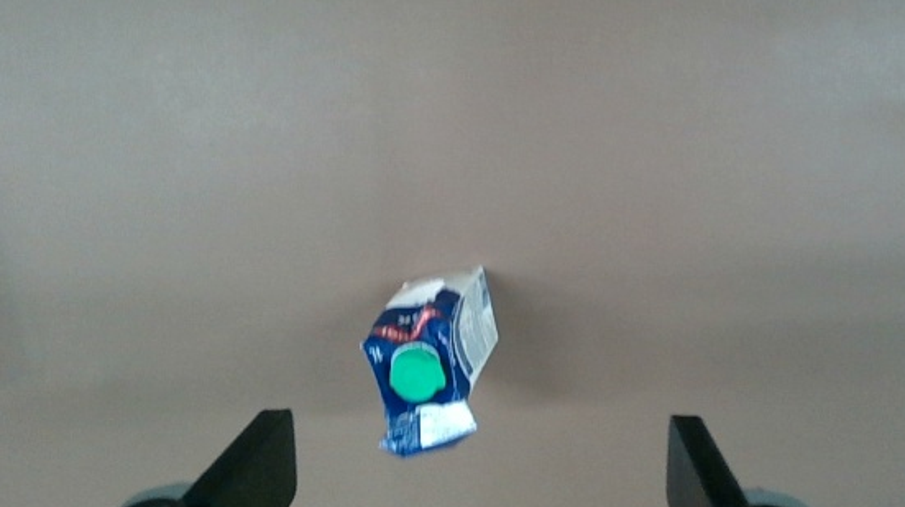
How much left-right adjustment before the fingers are lined up with the green cap near (418,376)? A rough figure will do.
=> 6 cm to the left.
How far forward, along the gripper's axis, is the green cap near (418,376) from the tips of the jaws? A rough figure will do.
=> 23 cm.
